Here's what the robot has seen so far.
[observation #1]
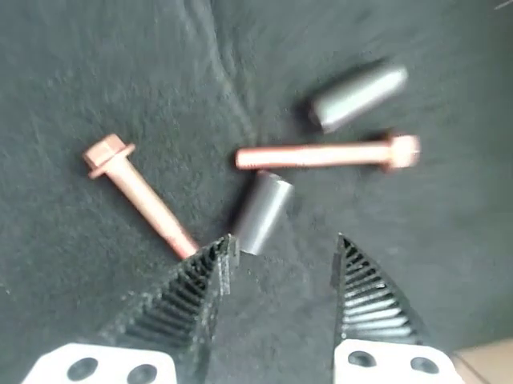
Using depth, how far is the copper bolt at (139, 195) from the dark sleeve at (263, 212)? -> The estimated distance from the dark sleeve at (263, 212) to the copper bolt at (139, 195) is 2.3 inches.
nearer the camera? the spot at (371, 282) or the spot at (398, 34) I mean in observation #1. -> Comparing the spot at (371, 282) with the spot at (398, 34), the nearer to the camera is the spot at (371, 282).
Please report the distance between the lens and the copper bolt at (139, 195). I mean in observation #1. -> Measured from the camera, the copper bolt at (139, 195) is 6.5 inches away.
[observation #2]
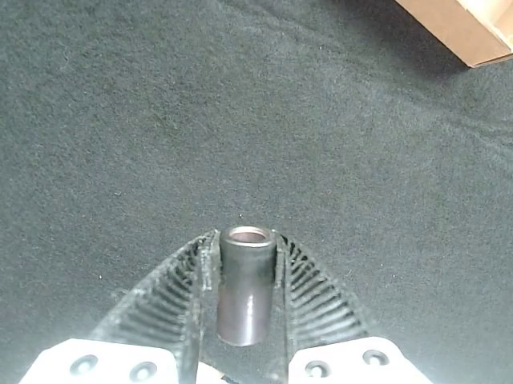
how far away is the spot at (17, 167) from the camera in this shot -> The z-distance from the camera to the spot at (17, 167) is 8.3 inches.
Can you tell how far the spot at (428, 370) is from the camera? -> Along the camera's viewing axis, the spot at (428, 370) is 9.6 inches out.
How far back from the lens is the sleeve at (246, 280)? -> The scene depth at the sleeve at (246, 280) is 4.8 inches.
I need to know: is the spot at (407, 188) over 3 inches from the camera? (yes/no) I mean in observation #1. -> Yes
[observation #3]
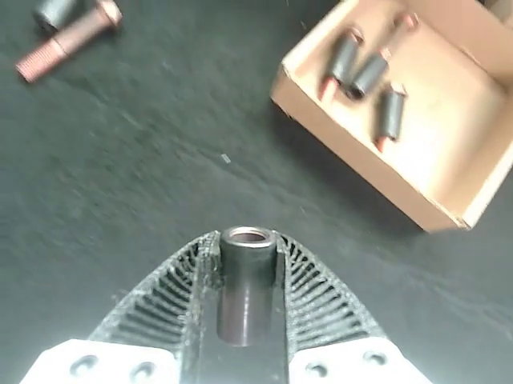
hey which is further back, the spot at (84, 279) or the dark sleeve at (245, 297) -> From the camera's viewpoint, the farther of the spot at (84, 279) and the dark sleeve at (245, 297) is the spot at (84, 279).
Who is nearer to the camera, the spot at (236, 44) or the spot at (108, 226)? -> Between the spot at (236, 44) and the spot at (108, 226), the one that comes first in depth is the spot at (108, 226).
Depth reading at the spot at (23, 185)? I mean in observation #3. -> The spot at (23, 185) sits 9.4 inches from the camera.
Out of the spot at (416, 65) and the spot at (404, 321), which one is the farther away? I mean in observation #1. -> Between the spot at (416, 65) and the spot at (404, 321), the more distant from the lens is the spot at (416, 65).
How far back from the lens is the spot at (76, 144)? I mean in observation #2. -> The spot at (76, 144) is at a depth of 8.4 inches.
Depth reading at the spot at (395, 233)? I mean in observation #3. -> From where the picture was taken, the spot at (395, 233) is about 10.8 inches away.
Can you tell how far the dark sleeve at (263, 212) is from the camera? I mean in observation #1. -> Measured from the camera, the dark sleeve at (263, 212) is 7.0 inches away.
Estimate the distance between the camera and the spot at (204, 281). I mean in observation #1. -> Seen from the camera, the spot at (204, 281) lies at a depth of 4.2 inches.
